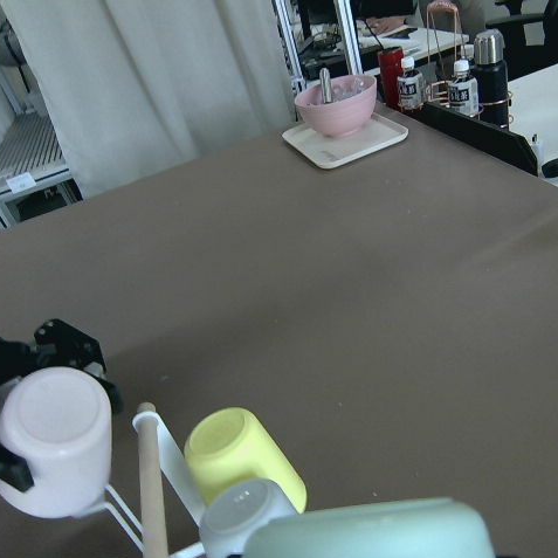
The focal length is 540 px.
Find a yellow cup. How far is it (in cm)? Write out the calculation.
Pixel: (228, 449)
Edges: (203, 500), (278, 447)
Apparent size = sqrt((278 - 203)^2 + (500 - 447)^2) = 92 px
Physical size ≈ 6.3 cm
Distance from the camera = focal length * physical size / apparent size = 540 * 6.3 / 92 = 37.0 cm
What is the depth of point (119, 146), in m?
1.92
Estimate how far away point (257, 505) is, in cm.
33.7
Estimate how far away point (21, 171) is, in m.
1.95
